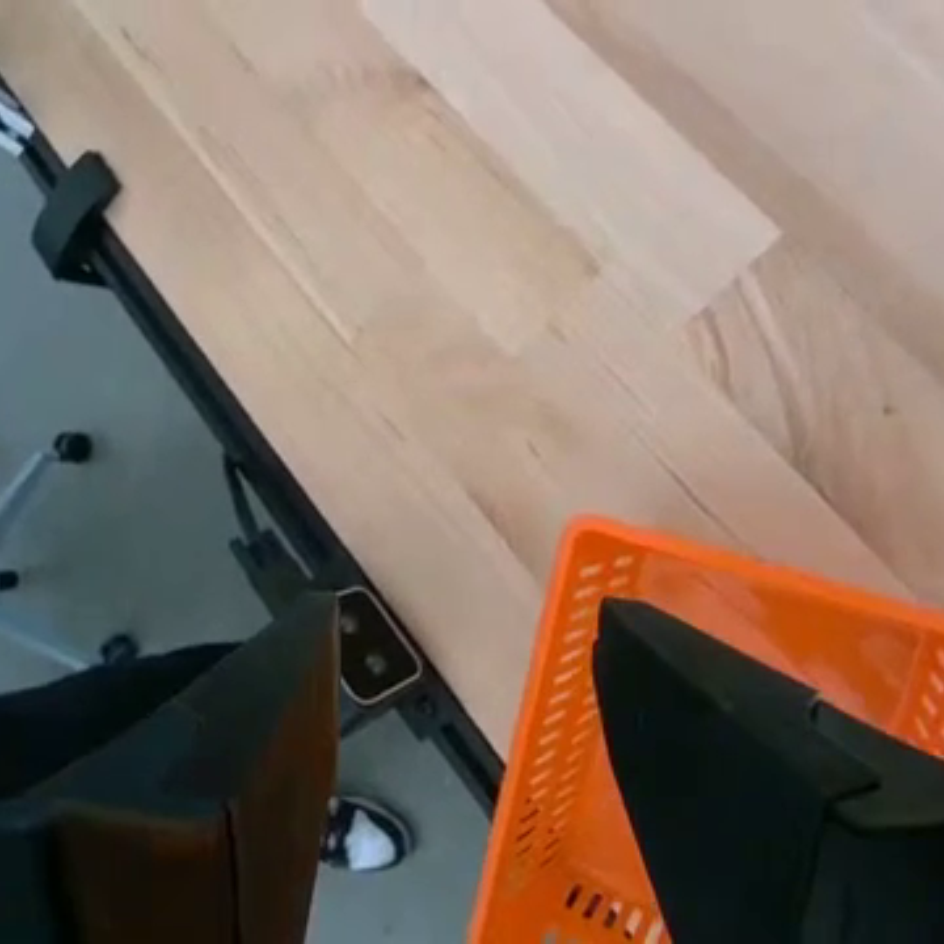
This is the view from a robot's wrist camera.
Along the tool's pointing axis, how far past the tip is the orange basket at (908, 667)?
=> Approx. 12.0 centimeters.
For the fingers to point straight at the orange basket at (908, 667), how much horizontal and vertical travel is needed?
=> Right 14.2 centimeters and down 8.6 centimeters.
